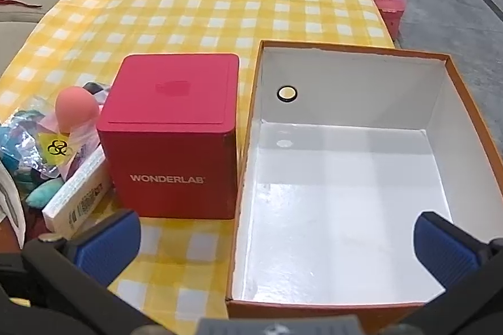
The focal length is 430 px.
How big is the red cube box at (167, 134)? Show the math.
Physical size ≈ 16.1 cm
Edges: (166, 217), (168, 54)
Size in pixels = √((168 − 166)² + (217 − 54)²) = 163 px
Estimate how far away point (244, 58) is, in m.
0.631
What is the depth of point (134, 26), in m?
0.701
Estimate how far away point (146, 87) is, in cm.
37.4
